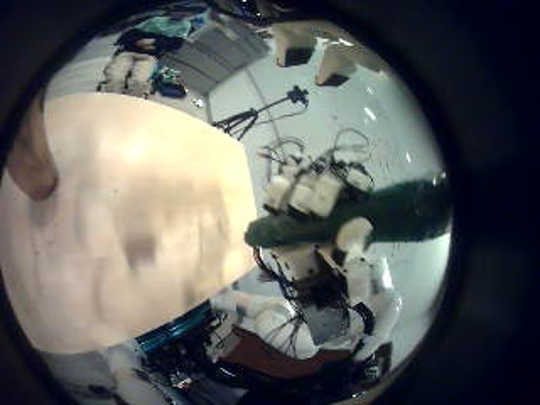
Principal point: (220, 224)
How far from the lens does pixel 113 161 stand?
24.1 centimetres

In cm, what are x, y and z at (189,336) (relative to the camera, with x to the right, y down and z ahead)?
(-13.3, 45.6, 39.5)

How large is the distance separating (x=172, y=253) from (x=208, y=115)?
2.129 m

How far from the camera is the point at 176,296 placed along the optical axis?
342 mm

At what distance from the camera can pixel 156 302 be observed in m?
0.293

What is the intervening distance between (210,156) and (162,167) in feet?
0.803

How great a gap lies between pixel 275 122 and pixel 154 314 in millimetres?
1566

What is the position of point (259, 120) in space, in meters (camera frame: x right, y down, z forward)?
(0.383, -1.099, 1.059)

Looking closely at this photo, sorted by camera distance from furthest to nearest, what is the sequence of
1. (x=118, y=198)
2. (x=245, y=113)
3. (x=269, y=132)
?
(x=269, y=132), (x=245, y=113), (x=118, y=198)

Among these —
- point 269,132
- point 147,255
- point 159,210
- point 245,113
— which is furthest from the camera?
point 269,132

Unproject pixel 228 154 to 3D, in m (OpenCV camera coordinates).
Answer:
(0.032, -0.380, 0.626)

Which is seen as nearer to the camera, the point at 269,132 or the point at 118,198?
the point at 118,198

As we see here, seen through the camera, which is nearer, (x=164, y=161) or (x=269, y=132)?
(x=164, y=161)

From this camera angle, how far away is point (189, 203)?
422mm

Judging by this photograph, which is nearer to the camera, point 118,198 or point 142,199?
point 118,198

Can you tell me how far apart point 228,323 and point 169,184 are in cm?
179.1

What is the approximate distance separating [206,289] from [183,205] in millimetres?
315

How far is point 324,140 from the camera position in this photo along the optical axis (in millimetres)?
710

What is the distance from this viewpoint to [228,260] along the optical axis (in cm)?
54.4

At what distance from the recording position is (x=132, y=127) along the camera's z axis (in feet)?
0.882

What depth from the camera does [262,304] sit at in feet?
1.218

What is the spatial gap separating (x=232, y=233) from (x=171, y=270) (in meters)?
0.322

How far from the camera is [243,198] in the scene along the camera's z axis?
0.699 m
